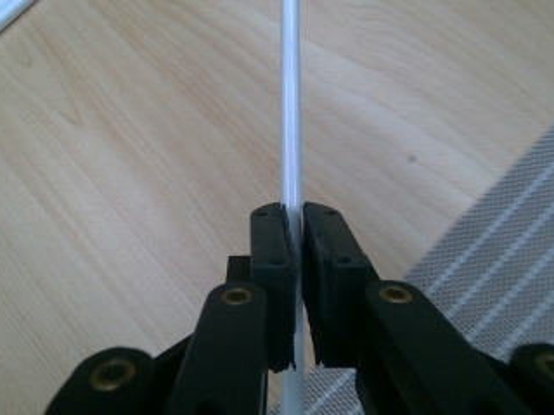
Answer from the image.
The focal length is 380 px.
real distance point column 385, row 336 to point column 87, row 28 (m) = 0.224
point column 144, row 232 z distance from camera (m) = 0.183
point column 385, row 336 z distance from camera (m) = 0.063
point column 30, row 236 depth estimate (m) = 0.185
